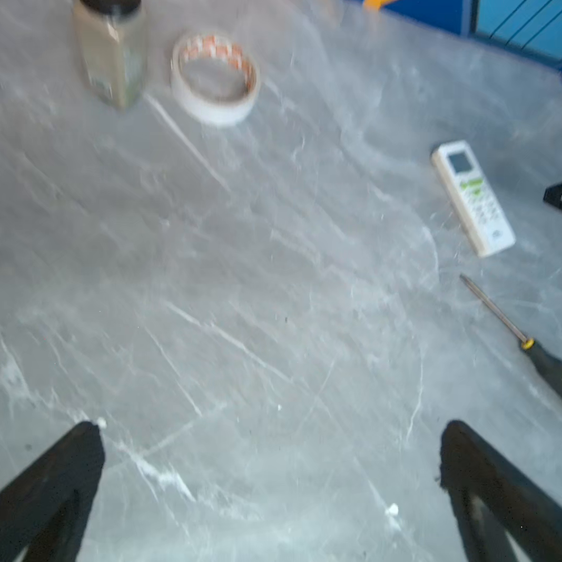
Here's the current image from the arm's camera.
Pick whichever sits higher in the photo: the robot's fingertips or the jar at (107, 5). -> the jar at (107, 5)
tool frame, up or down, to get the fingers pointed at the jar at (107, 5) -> up
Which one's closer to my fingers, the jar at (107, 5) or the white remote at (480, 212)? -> jar
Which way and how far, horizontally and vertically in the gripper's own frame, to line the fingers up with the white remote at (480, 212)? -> right 10.3 inches, down 3.1 inches
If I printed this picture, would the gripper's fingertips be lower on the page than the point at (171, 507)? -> no
